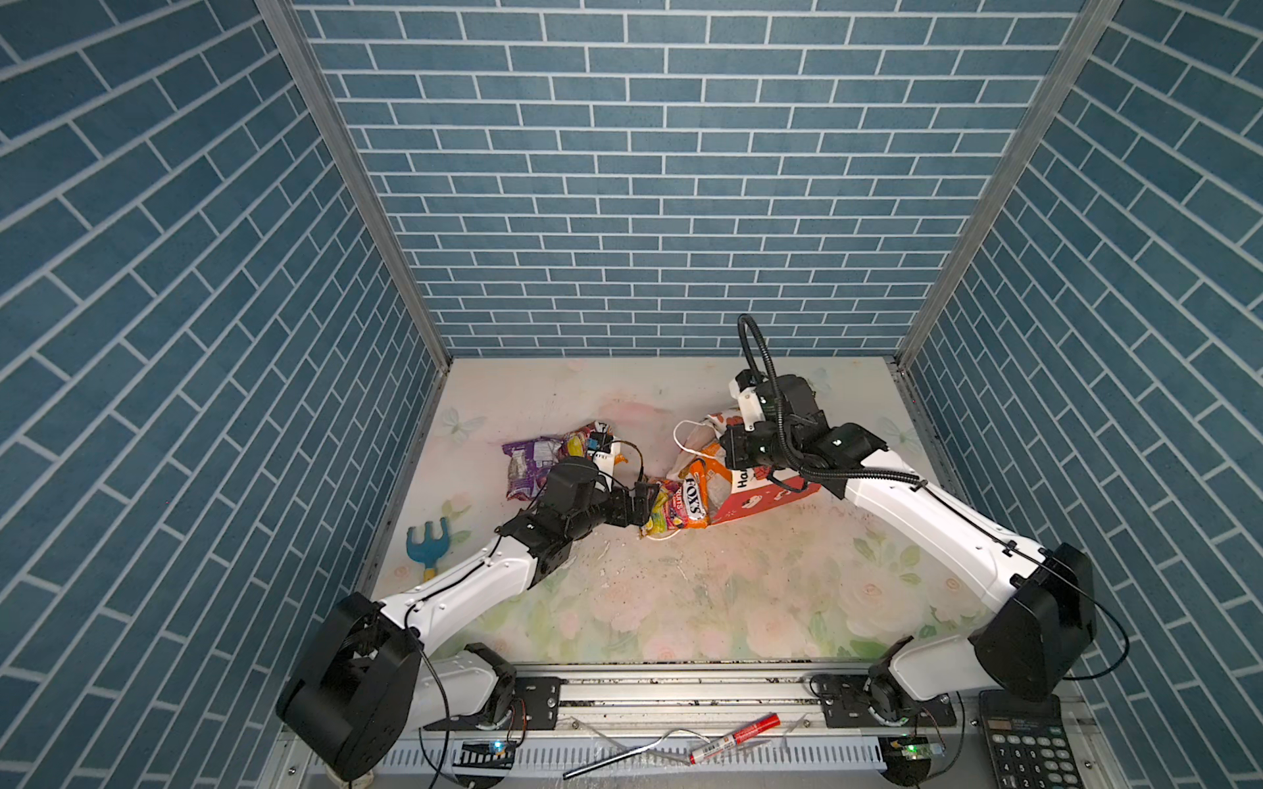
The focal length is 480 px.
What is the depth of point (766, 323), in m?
1.20
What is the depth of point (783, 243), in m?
1.03
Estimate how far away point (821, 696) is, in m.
0.75
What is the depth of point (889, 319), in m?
1.20
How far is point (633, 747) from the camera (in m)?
0.71
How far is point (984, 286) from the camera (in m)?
0.99
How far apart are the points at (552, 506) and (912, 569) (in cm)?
68.2
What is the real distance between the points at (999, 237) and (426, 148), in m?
1.11
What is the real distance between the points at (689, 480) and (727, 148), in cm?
62.4
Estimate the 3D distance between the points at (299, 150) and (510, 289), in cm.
44.0
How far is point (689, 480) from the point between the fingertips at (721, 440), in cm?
15.4
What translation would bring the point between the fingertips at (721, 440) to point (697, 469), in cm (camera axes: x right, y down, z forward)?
-2.9, 6.9, 14.3
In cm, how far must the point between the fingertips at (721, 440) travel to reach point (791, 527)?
26.9
